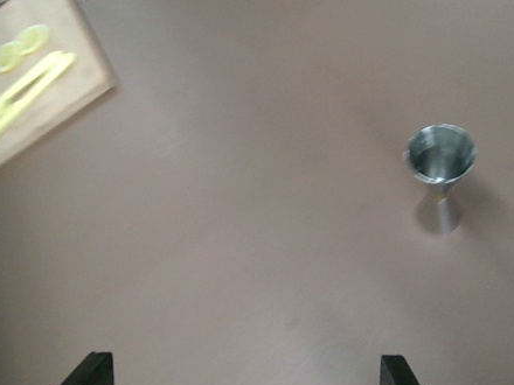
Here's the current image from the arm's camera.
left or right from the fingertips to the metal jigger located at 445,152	right
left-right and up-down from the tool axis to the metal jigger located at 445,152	right by 139 mm; up by 76 mm
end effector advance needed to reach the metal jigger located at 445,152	188 mm
